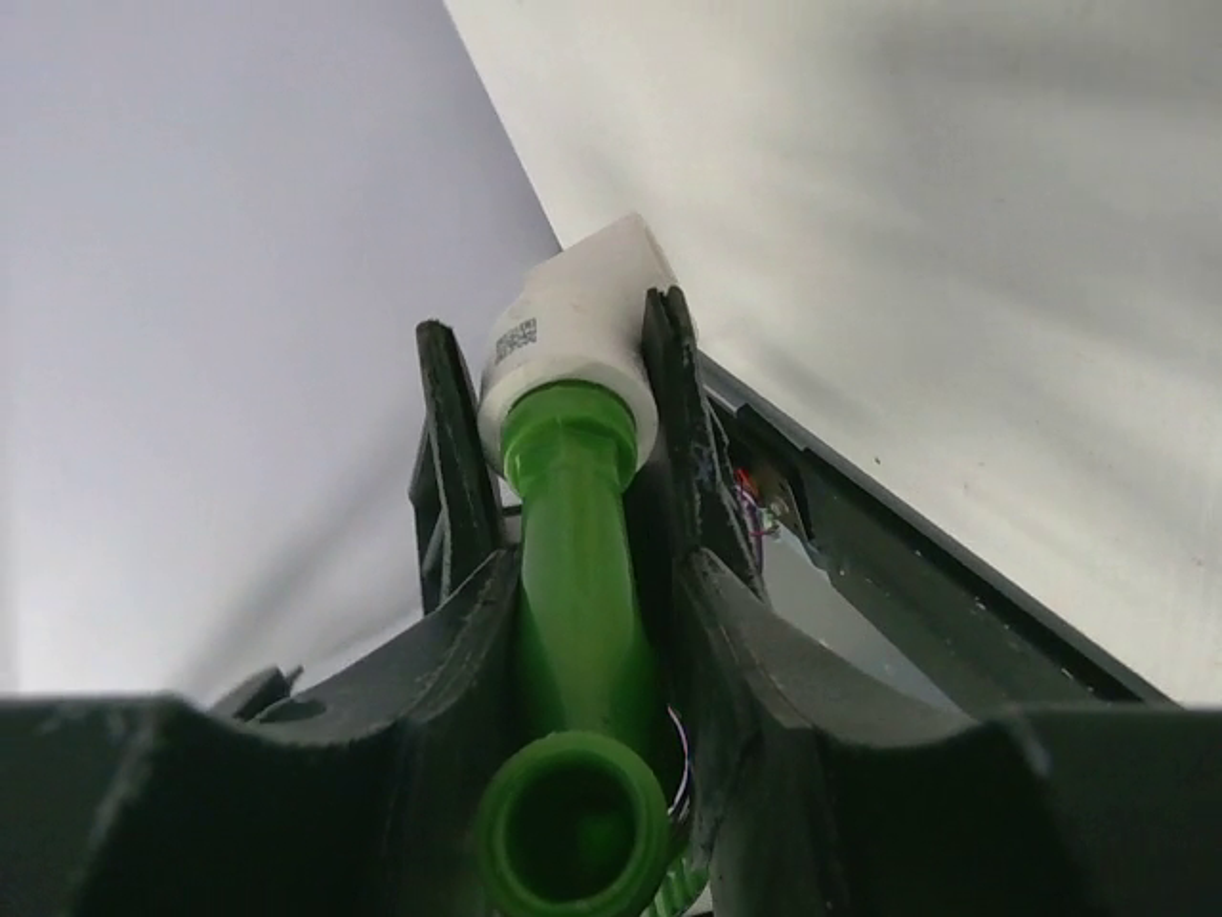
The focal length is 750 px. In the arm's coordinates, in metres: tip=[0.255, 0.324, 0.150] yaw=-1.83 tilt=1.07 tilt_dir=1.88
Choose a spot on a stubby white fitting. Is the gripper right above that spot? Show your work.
Stubby white fitting: at (575, 319)
Where the gripper would land: (1133, 213)
Error right in the image ≈ -0.043 m
Error up in the image ≈ 0.008 m (as if seen from straight overhead; perspective puts the point's pixel below the landing spot)
Image right, in the arm's axes = (cos(yaw), sin(yaw)) = (cos(-1.83), sin(-1.83)) = (-0.256, -0.967)
Image up, in the arm's axes = (-sin(yaw), cos(yaw)) = (0.967, -0.256)
Move = error right × image right + error up × image up = -0.043 × (-0.256, -0.967) + 0.008 × (0.967, -0.256) = (0.019, 0.040) m
New position = tip + move = (0.255, 0.324) + (0.019, 0.040) = (0.274, 0.364) m
Length of the move = √(0.019² + 0.040²) = 0.044 m
Lined up (within 0.02 m)? 0.044 ≥ 0.02, so no
